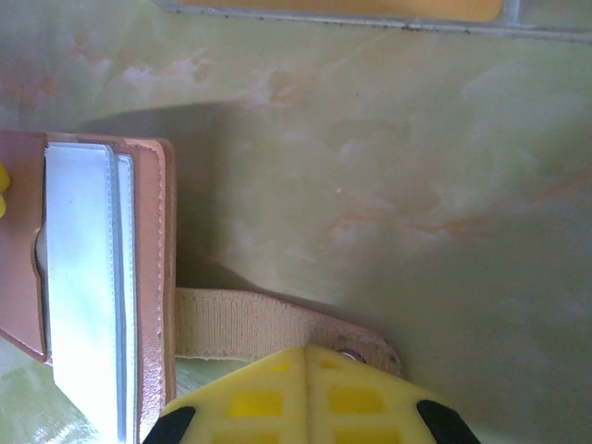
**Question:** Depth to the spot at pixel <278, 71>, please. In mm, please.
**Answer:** 93 millimeters.

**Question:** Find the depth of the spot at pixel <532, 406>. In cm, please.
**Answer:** 7.1 centimeters.

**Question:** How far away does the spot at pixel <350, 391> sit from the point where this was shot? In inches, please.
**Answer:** 2.8 inches.

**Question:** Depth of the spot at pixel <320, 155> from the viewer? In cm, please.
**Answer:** 8.9 centimeters.

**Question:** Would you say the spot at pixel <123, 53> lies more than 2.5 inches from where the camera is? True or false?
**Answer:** True.

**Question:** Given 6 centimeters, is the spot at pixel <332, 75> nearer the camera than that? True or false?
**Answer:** False.

